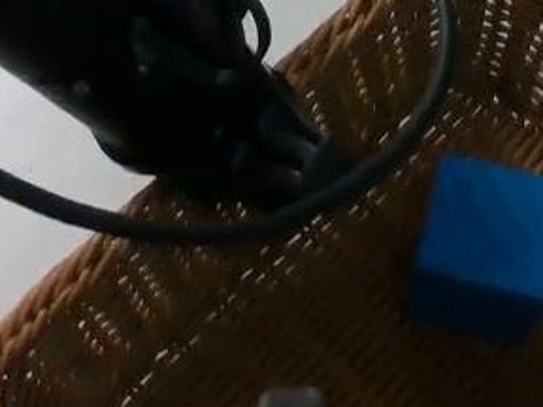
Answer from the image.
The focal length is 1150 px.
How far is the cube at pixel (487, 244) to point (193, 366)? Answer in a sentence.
Going straight from the cube at pixel (487, 244) to point (193, 366) covers 13 cm.

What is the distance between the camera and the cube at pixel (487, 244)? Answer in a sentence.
In this image, the depth of the cube at pixel (487, 244) is roughly 43 cm.

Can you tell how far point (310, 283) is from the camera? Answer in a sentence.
From the look of it, point (310, 283) is 48 cm from the camera.

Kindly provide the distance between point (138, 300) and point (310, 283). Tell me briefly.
The distance from point (138, 300) to point (310, 283) is 8 cm.

